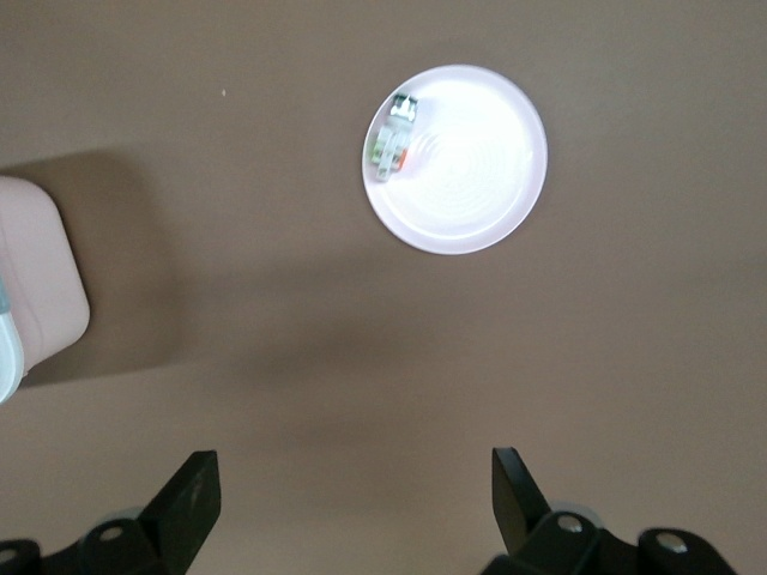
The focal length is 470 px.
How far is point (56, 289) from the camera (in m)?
0.49
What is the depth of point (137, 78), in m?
0.49
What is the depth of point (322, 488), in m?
0.58
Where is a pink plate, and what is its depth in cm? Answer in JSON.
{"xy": [473, 180], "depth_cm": 48.6}
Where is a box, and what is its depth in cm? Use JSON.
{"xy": [37, 288], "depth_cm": 46.1}
